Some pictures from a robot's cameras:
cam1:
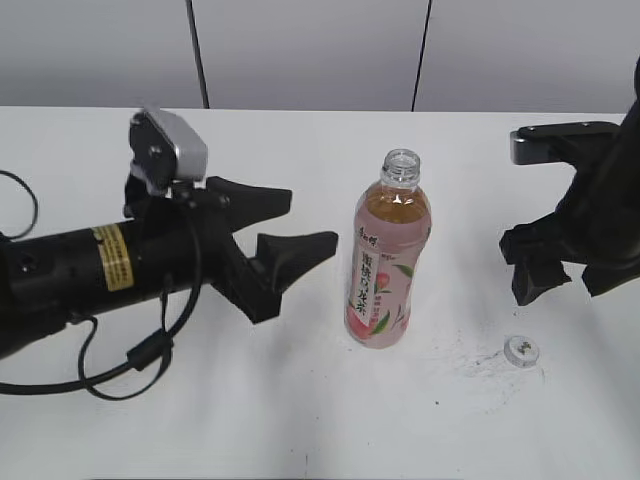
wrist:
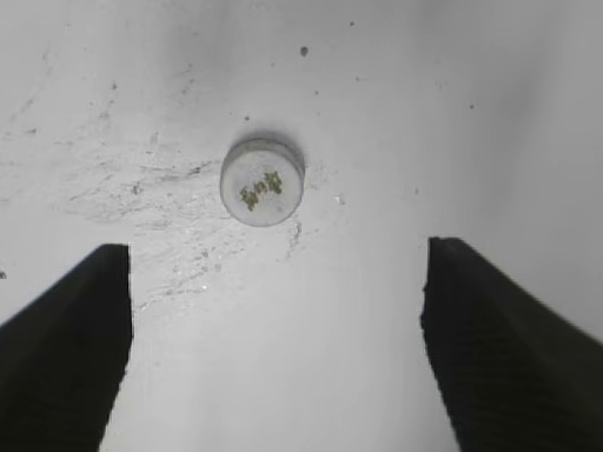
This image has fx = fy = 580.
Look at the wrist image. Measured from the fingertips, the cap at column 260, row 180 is 7.9 centimetres away.
